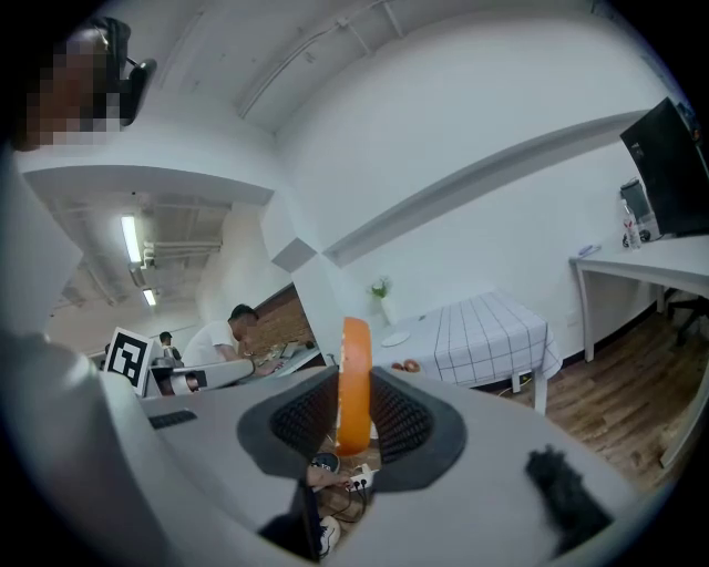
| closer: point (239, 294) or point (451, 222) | point (451, 222) |
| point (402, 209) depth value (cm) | 104.0 |
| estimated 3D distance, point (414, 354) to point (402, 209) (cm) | 88.3 |
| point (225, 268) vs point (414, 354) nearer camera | point (414, 354) |
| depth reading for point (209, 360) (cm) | 86.8 |
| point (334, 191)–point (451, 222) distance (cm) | 83.3 |
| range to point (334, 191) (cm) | 113.4 |
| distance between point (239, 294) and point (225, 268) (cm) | 65.6 |
